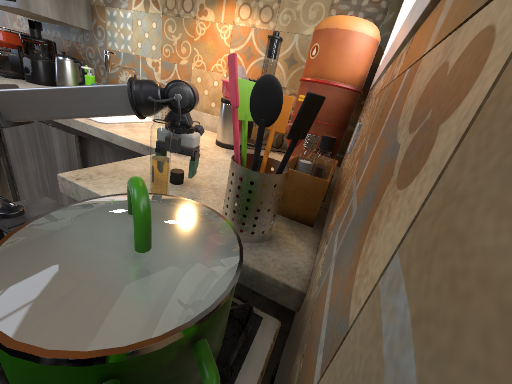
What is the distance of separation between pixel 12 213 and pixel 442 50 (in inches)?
27.10

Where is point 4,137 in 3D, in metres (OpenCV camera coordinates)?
(-1.566, -0.339, 1.383)

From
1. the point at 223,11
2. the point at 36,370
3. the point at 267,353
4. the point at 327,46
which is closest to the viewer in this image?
the point at 36,370

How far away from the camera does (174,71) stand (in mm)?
1400

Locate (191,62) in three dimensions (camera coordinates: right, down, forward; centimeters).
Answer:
(-38.9, -78.0, 133.8)

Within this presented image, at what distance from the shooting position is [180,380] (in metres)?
0.187

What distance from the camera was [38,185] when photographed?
4.439ft

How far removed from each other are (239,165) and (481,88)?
1.125ft

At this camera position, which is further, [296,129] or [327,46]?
[327,46]

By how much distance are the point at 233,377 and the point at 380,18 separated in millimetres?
1306

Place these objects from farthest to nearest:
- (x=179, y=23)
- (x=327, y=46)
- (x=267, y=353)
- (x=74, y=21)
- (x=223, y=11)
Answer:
(x=74, y=21), (x=179, y=23), (x=223, y=11), (x=327, y=46), (x=267, y=353)

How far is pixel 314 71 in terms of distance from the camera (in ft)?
2.749

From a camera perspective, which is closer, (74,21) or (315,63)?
(315,63)

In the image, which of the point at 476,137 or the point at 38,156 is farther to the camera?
the point at 38,156

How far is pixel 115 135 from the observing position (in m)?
0.919

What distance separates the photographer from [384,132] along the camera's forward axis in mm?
201

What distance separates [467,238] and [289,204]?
508mm

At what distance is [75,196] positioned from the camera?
52.9cm

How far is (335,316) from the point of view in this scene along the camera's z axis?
133 mm

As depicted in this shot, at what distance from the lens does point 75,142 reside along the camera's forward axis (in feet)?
3.567

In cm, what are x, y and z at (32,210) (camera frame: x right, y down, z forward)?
(-48.9, 4.1, 48.6)

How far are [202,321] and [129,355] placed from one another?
0.049 meters

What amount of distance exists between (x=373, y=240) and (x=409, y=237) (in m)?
0.041
